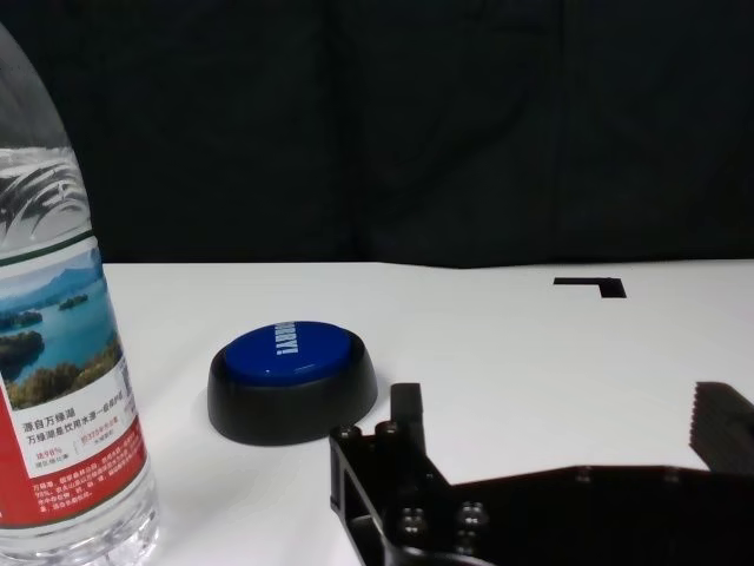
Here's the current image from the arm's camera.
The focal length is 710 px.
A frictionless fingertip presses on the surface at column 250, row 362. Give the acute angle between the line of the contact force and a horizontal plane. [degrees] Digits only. 78
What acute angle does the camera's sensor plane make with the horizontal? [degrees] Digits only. 71
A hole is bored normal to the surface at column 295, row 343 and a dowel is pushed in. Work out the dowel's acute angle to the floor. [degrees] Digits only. 78
